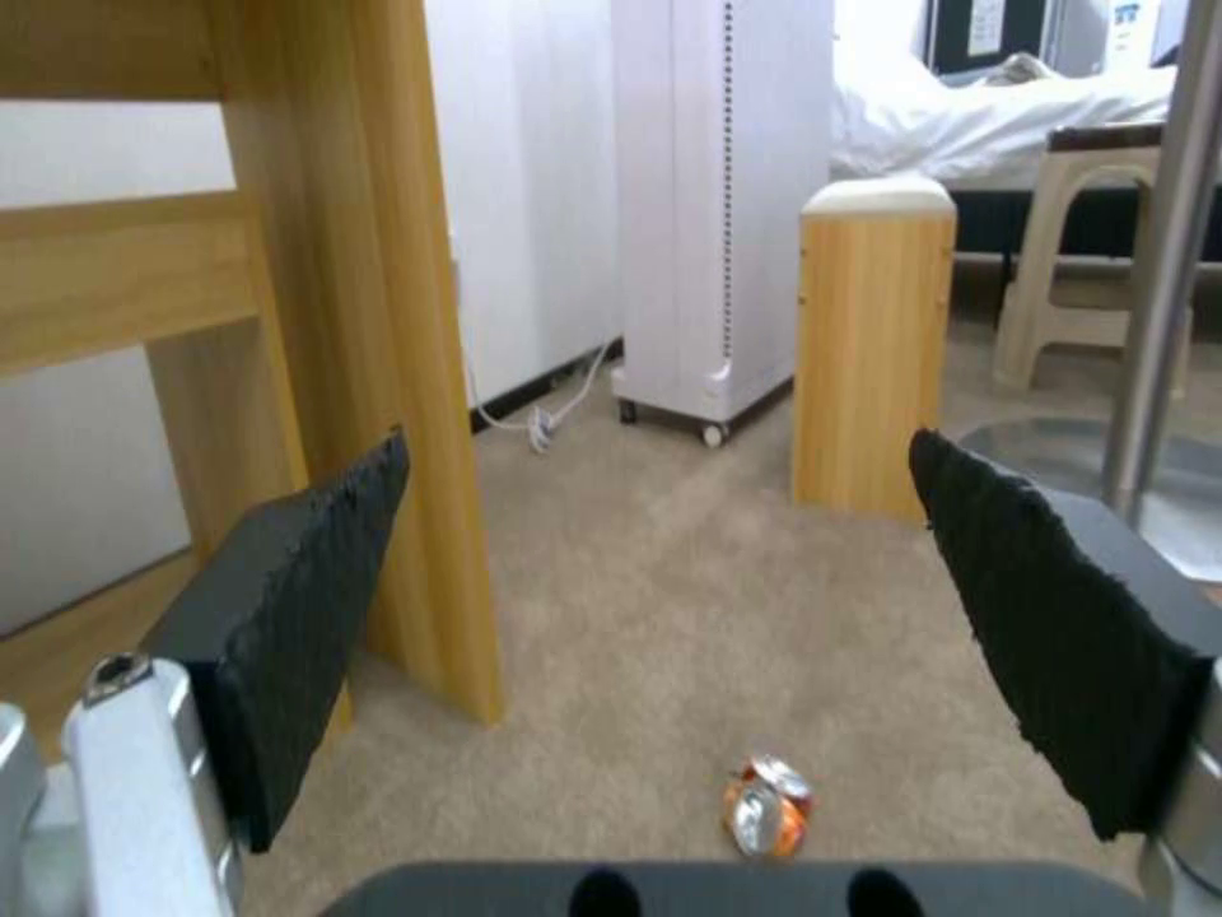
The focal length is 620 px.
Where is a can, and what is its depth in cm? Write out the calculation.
Pixel: (766, 804)
Edge pixels: (726, 807), (812, 807)
Span in the image = 812 − 726 = 86 px
Actual span ≈ 8.4 cm
Distance from the camera = focal length × actual span / span in the image = 620 × 8.4 / 86 = 60.6 cm
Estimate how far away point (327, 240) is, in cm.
67.8
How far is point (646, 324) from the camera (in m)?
1.408
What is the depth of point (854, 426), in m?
1.048
